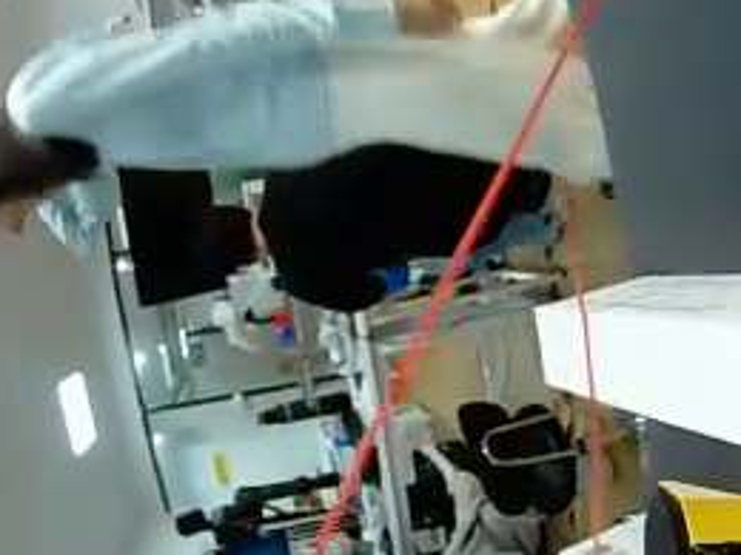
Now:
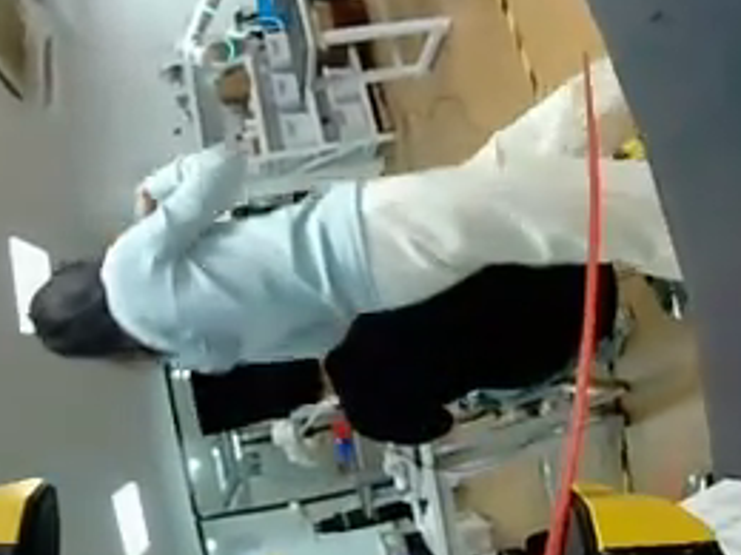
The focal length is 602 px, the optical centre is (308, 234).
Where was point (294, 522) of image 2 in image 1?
[238, 413]
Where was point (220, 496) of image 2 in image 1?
[167, 392]
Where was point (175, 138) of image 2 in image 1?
[124, 25]
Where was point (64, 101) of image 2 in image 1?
out of view
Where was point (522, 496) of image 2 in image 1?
[461, 388]
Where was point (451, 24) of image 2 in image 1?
out of view
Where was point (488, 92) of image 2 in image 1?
out of view
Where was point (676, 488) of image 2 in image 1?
hidden
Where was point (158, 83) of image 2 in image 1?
out of view
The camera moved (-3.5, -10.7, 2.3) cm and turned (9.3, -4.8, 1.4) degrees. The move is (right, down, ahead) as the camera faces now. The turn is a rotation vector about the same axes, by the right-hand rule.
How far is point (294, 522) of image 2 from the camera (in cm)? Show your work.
In image 1: (238, 413)
Lens distortion: too large to triangulate
Depth by eye ≈ 532.8 cm
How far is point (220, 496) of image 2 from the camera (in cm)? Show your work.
In image 1: (167, 392)
Lens distortion: too large to triangulate
Depth by eye ≈ 549.5 cm
